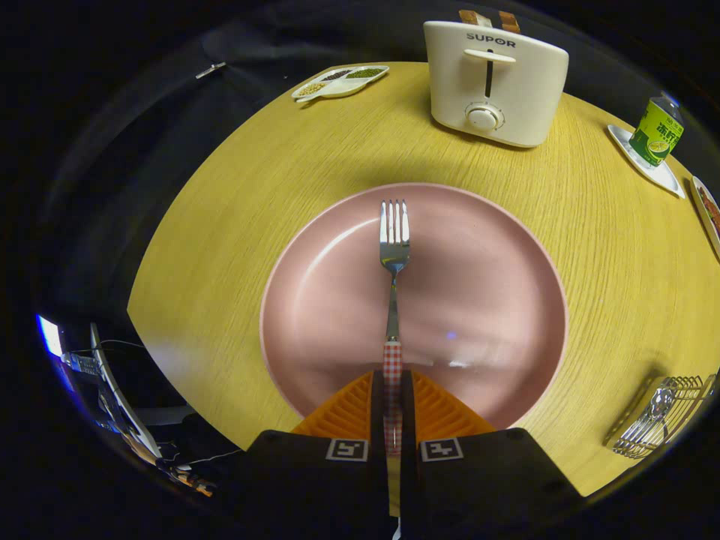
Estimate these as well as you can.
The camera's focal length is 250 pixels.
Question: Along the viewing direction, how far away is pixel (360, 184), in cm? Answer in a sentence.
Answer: The camera sees pixel (360, 184) at a depth of 21.9 cm.

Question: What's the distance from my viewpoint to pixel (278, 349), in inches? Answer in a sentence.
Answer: The estimated depth of pixel (278, 349) from the camera is 6.2 in.

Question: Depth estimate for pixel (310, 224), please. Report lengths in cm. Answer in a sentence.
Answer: From the lens, pixel (310, 224) is about 17.1 cm away.

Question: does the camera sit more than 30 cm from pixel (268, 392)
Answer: Nope.

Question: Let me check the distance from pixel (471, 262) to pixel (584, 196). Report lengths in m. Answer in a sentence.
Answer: The segment joining pixel (471, 262) and pixel (584, 196) has a length of 0.154 m.

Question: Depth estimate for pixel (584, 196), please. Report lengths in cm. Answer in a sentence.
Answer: The distance from the camera to pixel (584, 196) is 15.0 cm.

